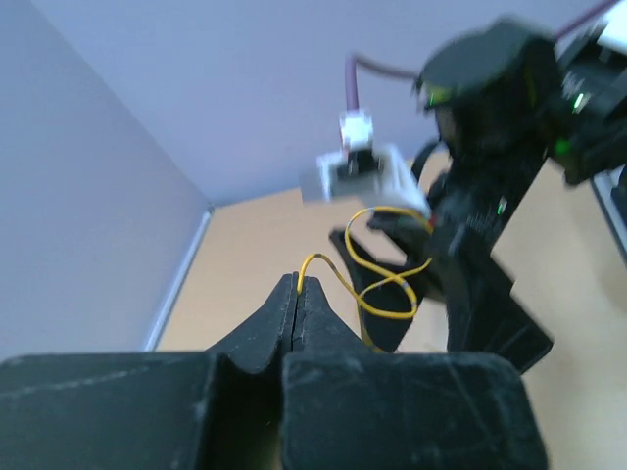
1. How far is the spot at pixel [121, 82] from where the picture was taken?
Roughly 70.2 centimetres.
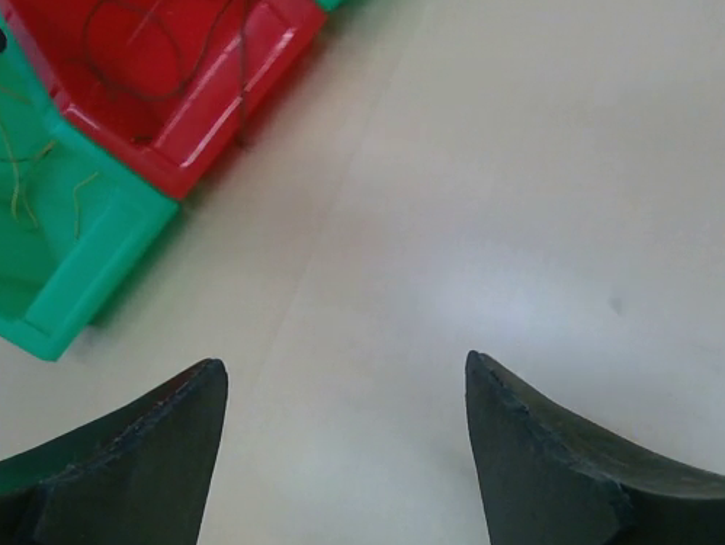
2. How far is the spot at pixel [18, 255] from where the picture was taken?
Roughly 36.4 centimetres.
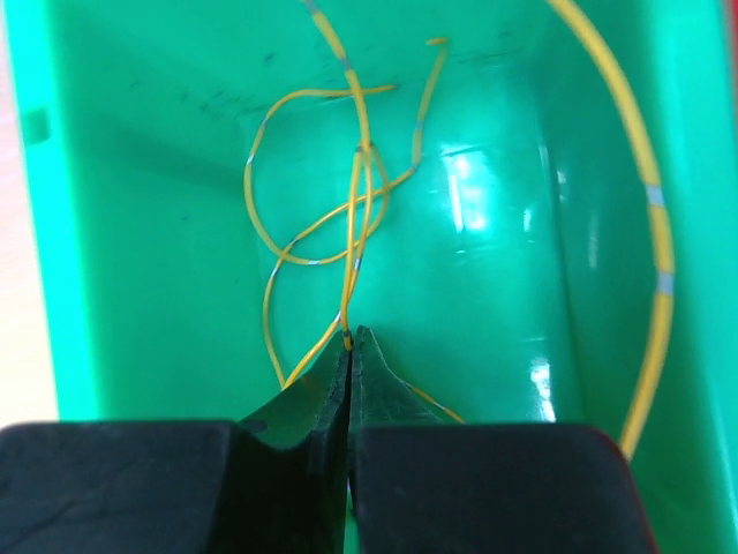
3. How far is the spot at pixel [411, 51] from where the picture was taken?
Roughly 13.9 centimetres.
